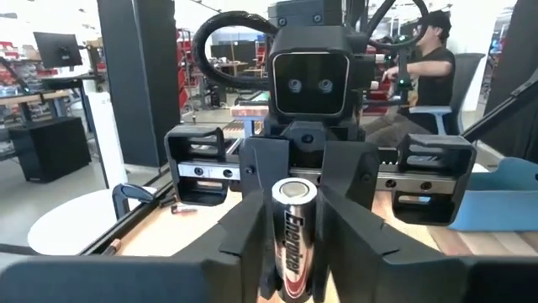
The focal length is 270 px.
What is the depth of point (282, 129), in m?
0.175
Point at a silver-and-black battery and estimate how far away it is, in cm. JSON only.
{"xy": [294, 192], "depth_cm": 8.7}
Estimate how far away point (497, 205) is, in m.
0.404
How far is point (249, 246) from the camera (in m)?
0.064
